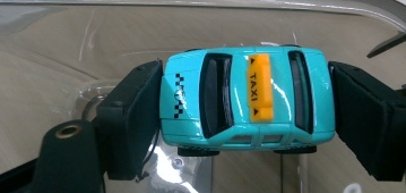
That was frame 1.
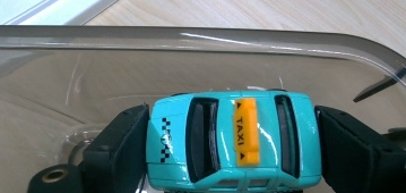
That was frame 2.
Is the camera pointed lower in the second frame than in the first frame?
No

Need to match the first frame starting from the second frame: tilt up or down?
Down

